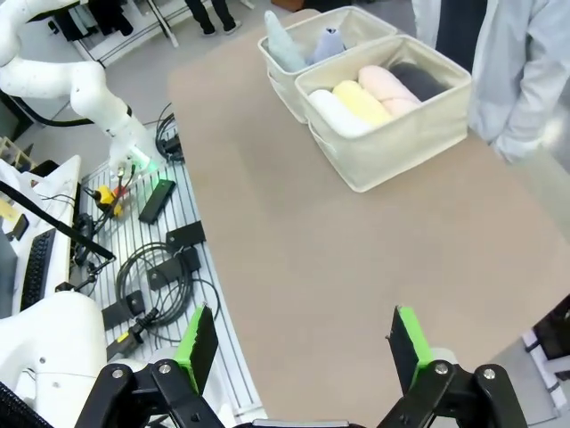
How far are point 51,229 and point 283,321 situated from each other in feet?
3.05

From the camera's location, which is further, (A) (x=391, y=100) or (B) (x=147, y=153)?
(B) (x=147, y=153)

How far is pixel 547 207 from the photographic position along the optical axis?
130.5cm

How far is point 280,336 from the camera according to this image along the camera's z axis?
1.649ft

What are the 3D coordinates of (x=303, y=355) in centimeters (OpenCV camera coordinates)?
(2.7, 20.8, 47.8)

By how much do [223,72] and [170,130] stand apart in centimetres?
28.5

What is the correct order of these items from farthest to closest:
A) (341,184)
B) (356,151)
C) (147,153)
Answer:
(147,153)
(341,184)
(356,151)

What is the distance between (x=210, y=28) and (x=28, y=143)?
2.93 metres

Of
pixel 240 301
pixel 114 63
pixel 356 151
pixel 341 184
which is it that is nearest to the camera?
pixel 356 151

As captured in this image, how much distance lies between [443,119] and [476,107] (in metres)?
0.23

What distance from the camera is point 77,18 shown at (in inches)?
106.26

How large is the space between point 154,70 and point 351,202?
3310 millimetres

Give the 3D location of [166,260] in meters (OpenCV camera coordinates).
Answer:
(-0.310, 0.100, 0.796)

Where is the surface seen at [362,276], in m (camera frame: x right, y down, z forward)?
(0.124, 0.089, 0.514)

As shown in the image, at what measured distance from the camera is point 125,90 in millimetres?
3022

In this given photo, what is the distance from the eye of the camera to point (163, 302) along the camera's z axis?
29.57 inches

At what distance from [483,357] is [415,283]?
165 millimetres

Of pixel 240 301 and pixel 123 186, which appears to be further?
pixel 123 186

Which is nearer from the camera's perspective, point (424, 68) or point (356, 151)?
point (356, 151)

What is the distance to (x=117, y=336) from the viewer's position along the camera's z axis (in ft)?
2.41

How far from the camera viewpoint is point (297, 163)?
663 millimetres

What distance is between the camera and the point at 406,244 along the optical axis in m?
0.52

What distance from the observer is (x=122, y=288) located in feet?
2.60
